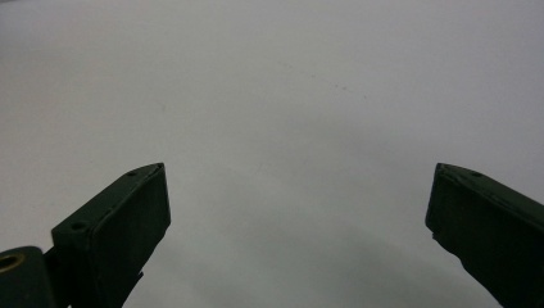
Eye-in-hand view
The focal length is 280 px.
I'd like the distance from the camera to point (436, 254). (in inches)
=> About 4.7 inches
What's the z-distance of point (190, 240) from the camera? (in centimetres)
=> About 12.6 centimetres
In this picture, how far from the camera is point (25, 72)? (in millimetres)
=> About 203 millimetres
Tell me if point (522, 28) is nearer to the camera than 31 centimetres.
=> Yes
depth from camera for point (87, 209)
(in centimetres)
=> About 6.4 centimetres
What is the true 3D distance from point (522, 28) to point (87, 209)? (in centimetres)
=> About 30.4 centimetres
